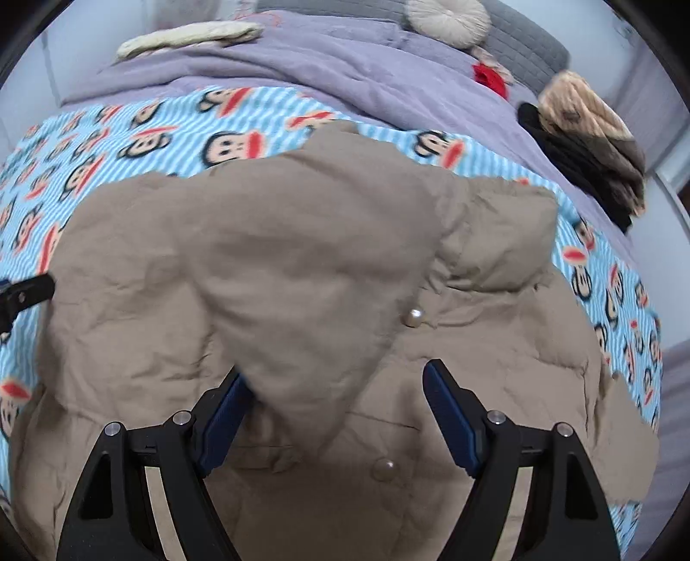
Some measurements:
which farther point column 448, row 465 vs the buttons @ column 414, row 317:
The buttons @ column 414, row 317
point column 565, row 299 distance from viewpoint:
182 millimetres
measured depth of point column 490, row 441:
65 millimetres
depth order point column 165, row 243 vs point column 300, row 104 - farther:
Point column 300, row 104
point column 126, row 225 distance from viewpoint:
135 millimetres
